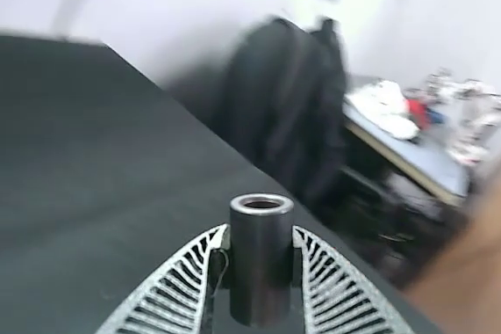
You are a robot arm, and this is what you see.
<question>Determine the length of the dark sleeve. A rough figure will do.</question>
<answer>0.04 m</answer>
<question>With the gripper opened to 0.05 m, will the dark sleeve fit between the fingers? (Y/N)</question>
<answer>Y</answer>
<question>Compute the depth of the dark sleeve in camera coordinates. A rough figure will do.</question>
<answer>0.12 m</answer>
